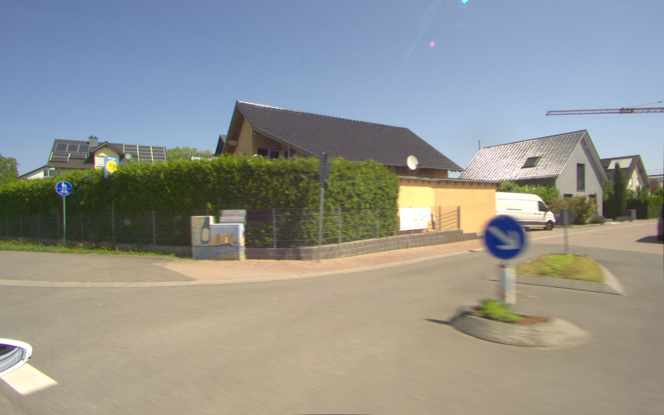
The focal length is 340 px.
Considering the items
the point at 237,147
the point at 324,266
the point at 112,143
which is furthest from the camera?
the point at 112,143

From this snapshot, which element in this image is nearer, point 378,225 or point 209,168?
point 209,168

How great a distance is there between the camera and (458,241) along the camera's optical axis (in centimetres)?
1824

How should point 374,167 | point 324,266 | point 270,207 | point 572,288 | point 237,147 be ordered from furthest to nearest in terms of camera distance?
point 237,147 → point 374,167 → point 270,207 → point 324,266 → point 572,288

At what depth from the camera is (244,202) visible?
1141 cm

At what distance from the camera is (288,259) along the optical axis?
11.0 m

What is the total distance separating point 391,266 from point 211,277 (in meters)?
5.44

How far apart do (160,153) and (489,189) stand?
146 ft

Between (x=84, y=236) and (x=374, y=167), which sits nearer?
(x=374, y=167)

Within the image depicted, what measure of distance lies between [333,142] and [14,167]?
47483 millimetres

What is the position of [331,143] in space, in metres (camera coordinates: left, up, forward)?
(0.03, 4.21, 21.15)

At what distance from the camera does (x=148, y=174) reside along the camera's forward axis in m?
12.6

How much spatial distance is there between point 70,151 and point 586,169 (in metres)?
58.7

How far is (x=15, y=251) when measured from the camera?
14.2 meters

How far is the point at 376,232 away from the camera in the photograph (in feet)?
46.1

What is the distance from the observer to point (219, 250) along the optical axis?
37.2 feet

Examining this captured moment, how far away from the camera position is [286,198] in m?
11.2

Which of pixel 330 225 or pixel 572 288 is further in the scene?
pixel 330 225

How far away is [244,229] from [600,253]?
13.8m

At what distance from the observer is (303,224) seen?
11.2 metres

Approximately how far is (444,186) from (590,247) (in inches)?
271

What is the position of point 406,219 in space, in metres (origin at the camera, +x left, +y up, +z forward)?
(-3.36, -0.25, 15.43)

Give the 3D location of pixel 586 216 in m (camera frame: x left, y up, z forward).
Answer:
(-20.68, -0.20, 27.61)
